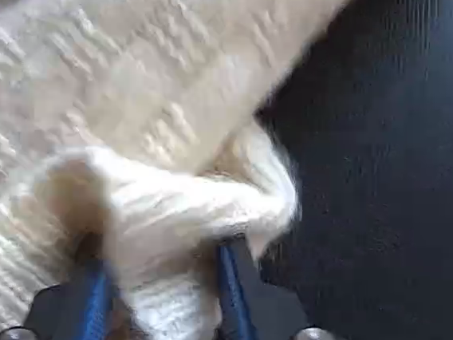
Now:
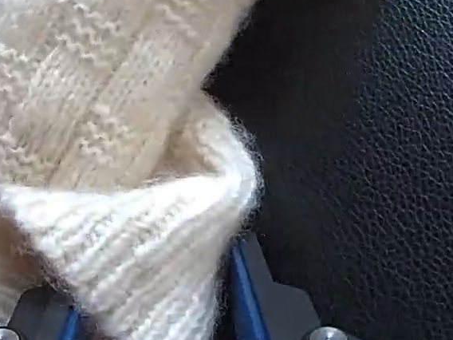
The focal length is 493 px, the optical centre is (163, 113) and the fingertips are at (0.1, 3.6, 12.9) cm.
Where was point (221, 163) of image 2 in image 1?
[268, 184]
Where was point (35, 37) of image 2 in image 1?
[127, 23]
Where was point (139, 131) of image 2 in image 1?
[204, 138]
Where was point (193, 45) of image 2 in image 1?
[268, 67]
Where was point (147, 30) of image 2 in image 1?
[234, 44]
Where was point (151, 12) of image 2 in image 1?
[243, 28]
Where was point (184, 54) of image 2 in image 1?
[259, 74]
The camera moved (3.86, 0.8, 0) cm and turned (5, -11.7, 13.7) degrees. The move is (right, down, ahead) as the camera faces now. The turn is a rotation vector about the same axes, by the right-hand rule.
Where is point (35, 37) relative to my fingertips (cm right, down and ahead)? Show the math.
In image 1: (127, 23)
Lens distortion: small
Without the rotation = (127, 23) rotated by (-5, 11.7, -13.7) degrees = (212, 65)
Parallax in x = 212 − 35 = 177 px
Pixels from centre = 212 − 163 = 49 px
Depth = (focal length × move right − pixels from centre × move ahead) ÷ parallax = (493 × 3.86 − 49 × 0) ÷ 177 = (1902.98 − 0) ÷ 177 = 1902.98 ÷ 177 = 10.8 cm
Right of the camera = (x − centre x) × depth ÷ focal length = (35 − 163) × 10.8 ÷ 493 = -2.8 cm
Down from the camera = (y − centre y) × depth ÷ focal length = (37 − 113) × 10.8 ÷ 493 = -1.7 cm
From the fingertips = (right, down, depth) − fingertips = (-2.8, -1.7, 10.8) − (0.1, 3.6, 12.9) = (-2.9, -5.3, -2.1) cm
Between the fingers? no
